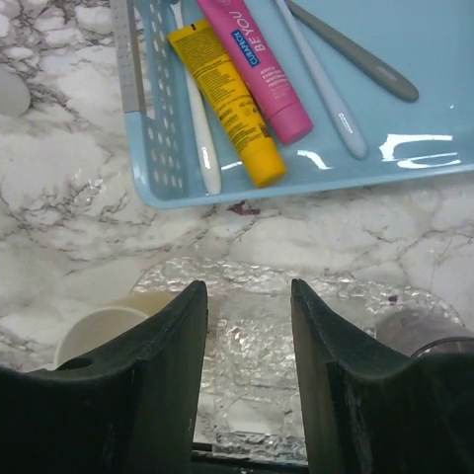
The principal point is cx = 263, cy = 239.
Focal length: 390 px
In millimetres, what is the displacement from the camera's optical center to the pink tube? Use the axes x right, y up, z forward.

(-22, 163, 294)

